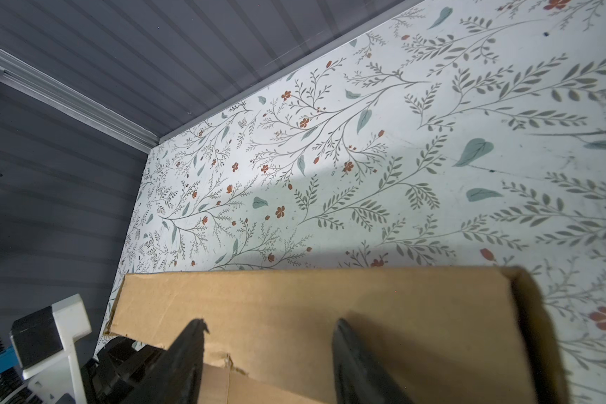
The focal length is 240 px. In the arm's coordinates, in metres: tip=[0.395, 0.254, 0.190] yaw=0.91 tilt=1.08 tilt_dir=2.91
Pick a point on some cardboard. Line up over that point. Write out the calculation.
Cardboard: pixel (454, 327)
Where the gripper would land: (287, 330)
Offset right in the image ≈ 0.061 m
Offset up in the image ≈ 0.001 m
Image right, in the arm's axes = (cos(yaw), sin(yaw)) = (cos(0.91), sin(0.91)) = (0.614, 0.790)
Image up, in the arm's axes = (-sin(yaw), cos(yaw)) = (-0.790, 0.614)
Move = offset right · image right + offset up · image up = 0.061 · (0.614, 0.790) + 0.001 · (-0.790, 0.614) = (0.037, 0.049) m
New position = tip + move = (0.395, 0.254) + (0.037, 0.049) = (0.432, 0.303) m
Length of the move = √(0.037² + 0.049²) = 0.061 m
Lined up to begin with (within 0.02 m)? 0.061 ≥ 0.02, so no
